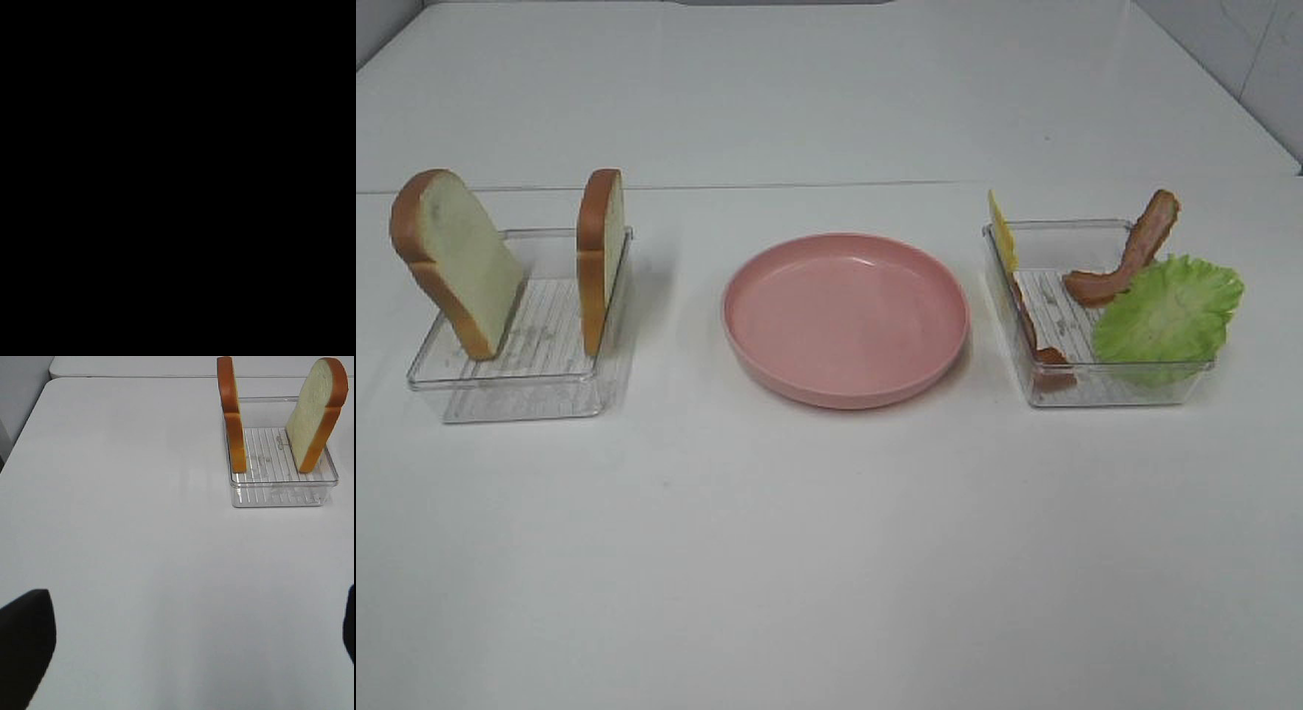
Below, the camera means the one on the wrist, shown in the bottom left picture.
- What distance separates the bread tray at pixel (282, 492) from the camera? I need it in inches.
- 17.5in
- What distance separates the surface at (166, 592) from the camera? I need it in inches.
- 15.9in
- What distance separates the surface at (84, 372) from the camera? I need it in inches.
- 27.6in
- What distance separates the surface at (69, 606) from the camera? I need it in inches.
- 15.8in
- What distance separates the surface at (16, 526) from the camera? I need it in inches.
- 18.6in
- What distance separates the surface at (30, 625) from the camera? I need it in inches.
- 4.2in
